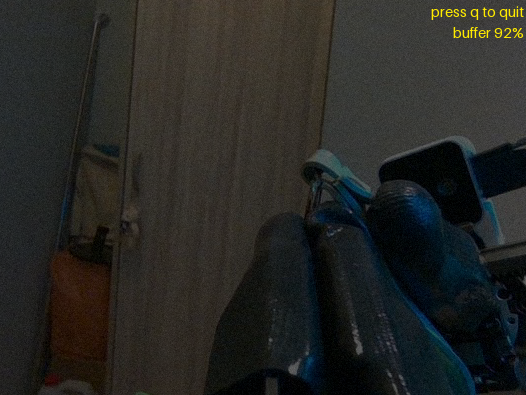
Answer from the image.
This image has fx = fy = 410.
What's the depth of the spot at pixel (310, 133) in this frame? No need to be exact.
94 cm.
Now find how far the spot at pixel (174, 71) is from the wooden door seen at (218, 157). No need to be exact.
Somewhere around 26 cm.
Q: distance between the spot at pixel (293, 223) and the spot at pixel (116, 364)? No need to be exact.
It comes to 103 cm.
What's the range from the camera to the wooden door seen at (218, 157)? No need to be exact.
Its depth is about 101 cm.
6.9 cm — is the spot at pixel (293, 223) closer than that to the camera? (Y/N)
N.
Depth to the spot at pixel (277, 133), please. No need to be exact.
The camera is 97 cm from the spot at pixel (277, 133).
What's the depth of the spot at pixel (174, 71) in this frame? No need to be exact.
Around 105 cm.
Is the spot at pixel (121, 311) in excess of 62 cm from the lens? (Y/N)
Y.
